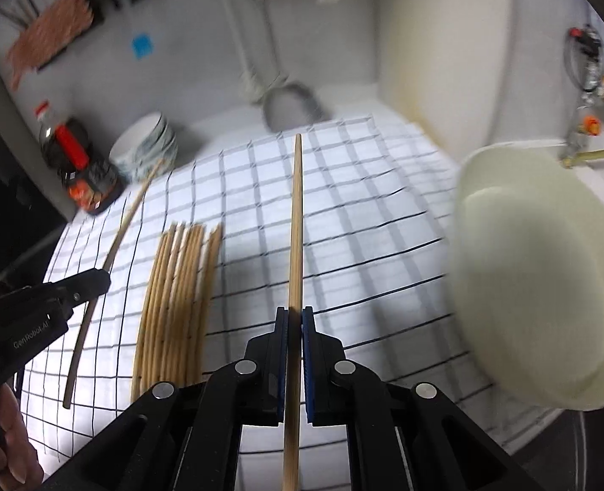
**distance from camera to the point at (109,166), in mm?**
394 mm

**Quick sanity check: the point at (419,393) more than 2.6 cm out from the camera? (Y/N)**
Y

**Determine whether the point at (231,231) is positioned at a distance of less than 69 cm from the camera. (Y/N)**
Y

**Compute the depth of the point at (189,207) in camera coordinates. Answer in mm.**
344 mm

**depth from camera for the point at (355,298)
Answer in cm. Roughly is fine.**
23 cm

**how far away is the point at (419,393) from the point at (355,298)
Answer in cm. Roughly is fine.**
17 cm

